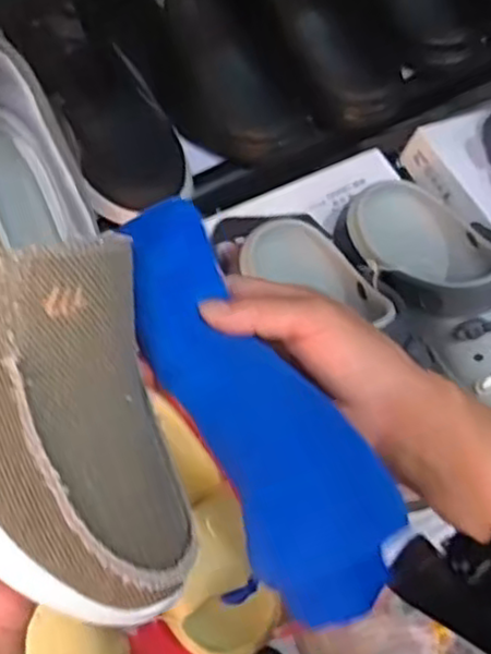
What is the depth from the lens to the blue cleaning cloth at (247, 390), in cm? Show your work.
Edges: (124, 226), (375, 603)
Physical size parallel to the image plane ≈ 21.7 cm
Size in the image = √((375 − 124)² + (603 − 226)²) = 453 px
Focal length ≈ 740 px
Depth = focal length × physical size / size in the image = 740 × 21.7 / 453 = 35.4 cm
